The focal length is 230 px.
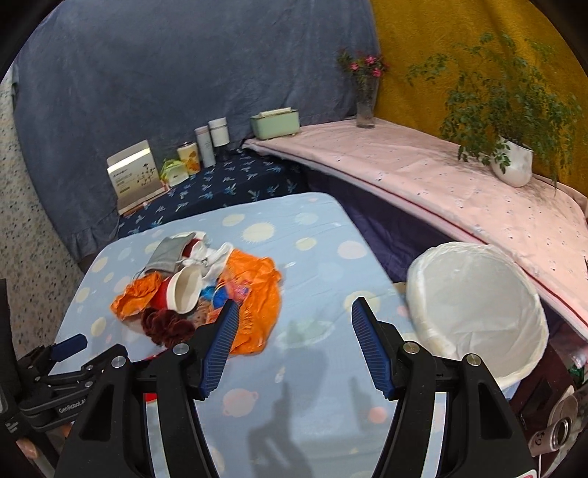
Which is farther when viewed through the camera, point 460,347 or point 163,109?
point 163,109

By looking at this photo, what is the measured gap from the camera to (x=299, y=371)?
222 mm

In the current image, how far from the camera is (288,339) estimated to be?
25.4 centimetres

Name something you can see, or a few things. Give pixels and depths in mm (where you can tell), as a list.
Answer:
- white-lined bin [478,309]: 336 mm
- flower vase [366,99]: 931 mm
- pink ledge [423,169]: 527 mm
- potted plant [511,162]

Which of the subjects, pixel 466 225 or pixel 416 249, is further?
pixel 416 249

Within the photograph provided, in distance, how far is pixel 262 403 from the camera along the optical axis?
0.195m

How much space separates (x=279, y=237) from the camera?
1.357ft

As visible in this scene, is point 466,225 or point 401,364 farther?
point 466,225

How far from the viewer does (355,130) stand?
0.941 metres

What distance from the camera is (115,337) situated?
0.263 meters

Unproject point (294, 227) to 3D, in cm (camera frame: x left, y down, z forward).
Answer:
(0.1, -3.8, 43.3)

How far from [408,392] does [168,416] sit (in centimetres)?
7.1

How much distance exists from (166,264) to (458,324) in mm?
578

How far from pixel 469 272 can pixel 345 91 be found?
3.747 feet

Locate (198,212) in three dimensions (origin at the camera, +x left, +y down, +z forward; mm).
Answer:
(306, -109, 670)

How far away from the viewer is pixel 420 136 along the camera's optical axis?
84.4cm

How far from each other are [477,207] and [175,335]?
0.576 m

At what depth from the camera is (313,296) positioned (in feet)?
0.985
